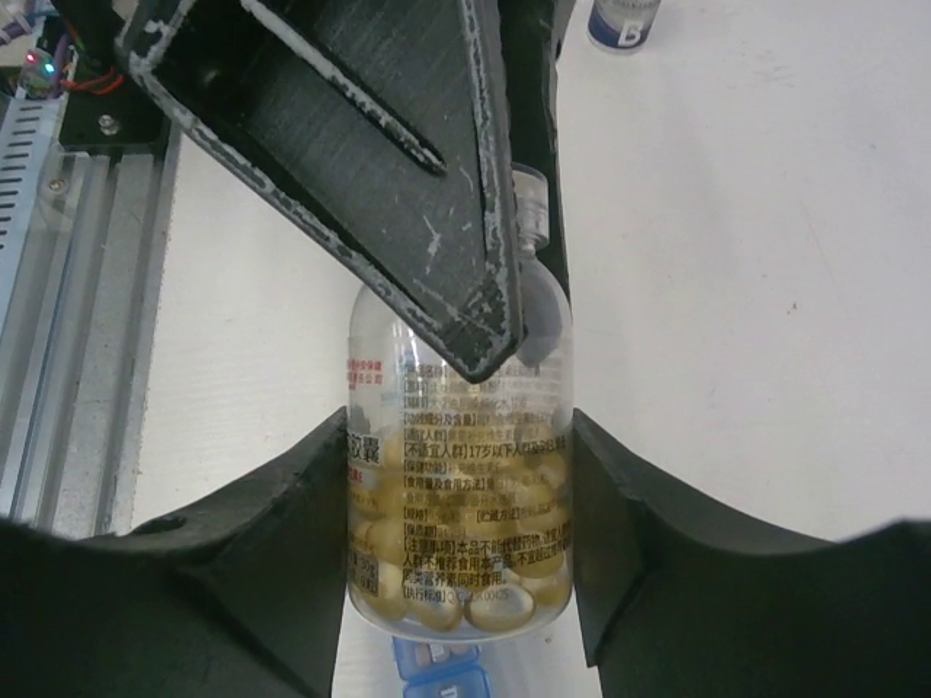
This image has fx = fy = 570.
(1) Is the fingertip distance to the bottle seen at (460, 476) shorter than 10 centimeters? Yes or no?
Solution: Yes
